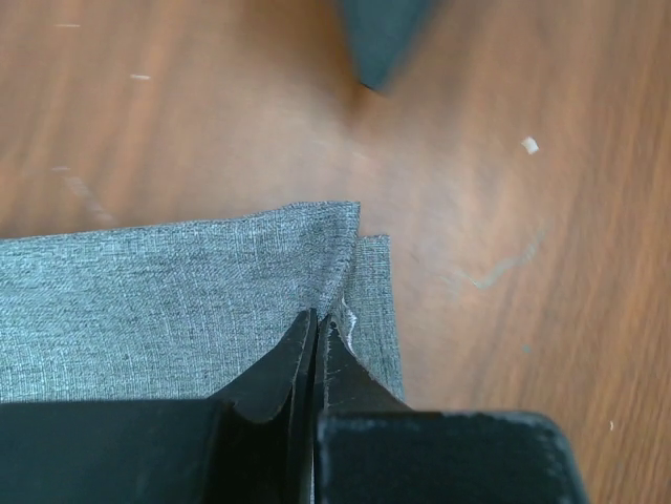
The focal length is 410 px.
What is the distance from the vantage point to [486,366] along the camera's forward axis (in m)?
0.18

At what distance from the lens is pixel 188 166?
0.18 m

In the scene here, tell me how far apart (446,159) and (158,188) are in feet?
0.41

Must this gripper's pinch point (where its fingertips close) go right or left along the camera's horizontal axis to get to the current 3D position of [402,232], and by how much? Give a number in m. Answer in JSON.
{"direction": "right", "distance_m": 0.034}

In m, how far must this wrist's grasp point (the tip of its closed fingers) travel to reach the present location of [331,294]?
0.02

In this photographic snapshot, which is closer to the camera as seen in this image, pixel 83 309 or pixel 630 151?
pixel 83 309

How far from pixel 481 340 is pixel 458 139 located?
9.0 cm

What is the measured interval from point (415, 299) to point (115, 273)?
0.12 metres

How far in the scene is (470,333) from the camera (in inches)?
7.08

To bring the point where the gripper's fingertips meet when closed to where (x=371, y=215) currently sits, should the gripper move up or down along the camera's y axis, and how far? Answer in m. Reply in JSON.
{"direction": "up", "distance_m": 0.042}

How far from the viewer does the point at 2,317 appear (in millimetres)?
162

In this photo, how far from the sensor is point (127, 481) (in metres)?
0.03

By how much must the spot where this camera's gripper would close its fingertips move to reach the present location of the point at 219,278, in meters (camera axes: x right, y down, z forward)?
(-0.042, -0.015, 0.019)

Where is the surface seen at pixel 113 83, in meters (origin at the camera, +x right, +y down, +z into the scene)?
(-0.099, -0.074, 0.175)

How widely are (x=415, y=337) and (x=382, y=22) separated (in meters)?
0.12

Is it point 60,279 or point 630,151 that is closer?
point 60,279

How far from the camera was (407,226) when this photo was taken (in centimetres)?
18.0

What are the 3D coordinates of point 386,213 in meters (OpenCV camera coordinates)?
(0.019, -0.018, 0.179)

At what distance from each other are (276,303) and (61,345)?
89 mm

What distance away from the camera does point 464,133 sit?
0.18 meters

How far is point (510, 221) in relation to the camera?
182mm

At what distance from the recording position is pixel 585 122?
0.606 feet

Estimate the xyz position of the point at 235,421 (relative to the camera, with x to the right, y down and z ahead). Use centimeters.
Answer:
(-1.0, 1.6, 4.0)

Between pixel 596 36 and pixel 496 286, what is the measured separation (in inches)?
4.90
